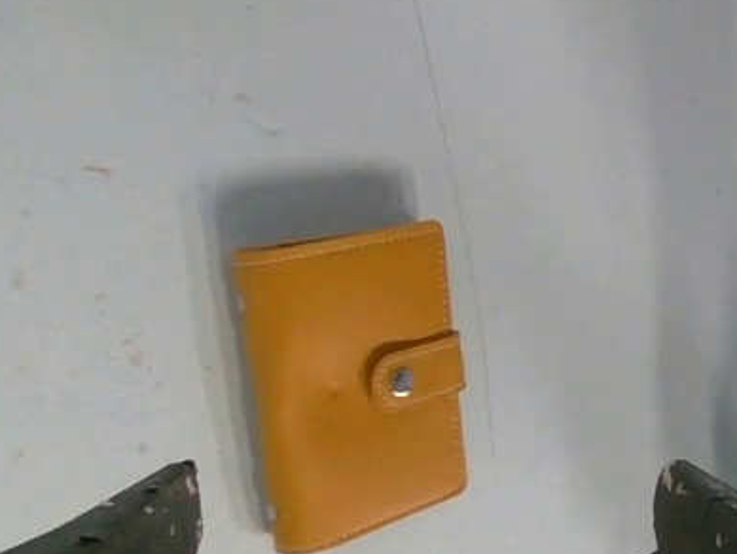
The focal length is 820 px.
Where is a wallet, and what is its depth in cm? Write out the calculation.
Location: (353, 344)
Edges: (338, 237), (377, 527)
Apparent size = sqrt((377 - 338)**2 + (527 - 237)**2) = 293 px
Real size ~ 10.1 cm
Distance = focal length * real size / apparent size = 820 * 10.1 / 293 = 28.3 cm
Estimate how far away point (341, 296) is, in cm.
26.4
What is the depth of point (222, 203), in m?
0.252
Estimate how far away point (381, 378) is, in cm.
27.5
